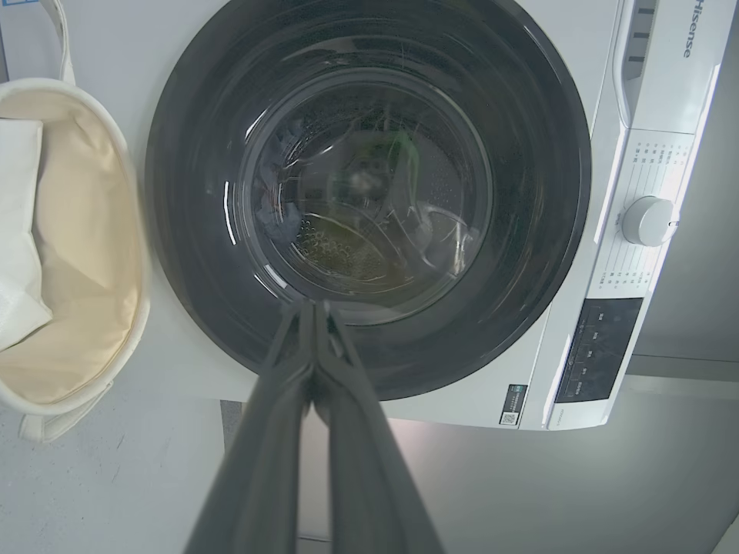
**Estimate the white knob's real width, not how big it looks in the image.**
2.2 in or so.

**Depth reading at the white knob?**
The depth is 17.2 in.

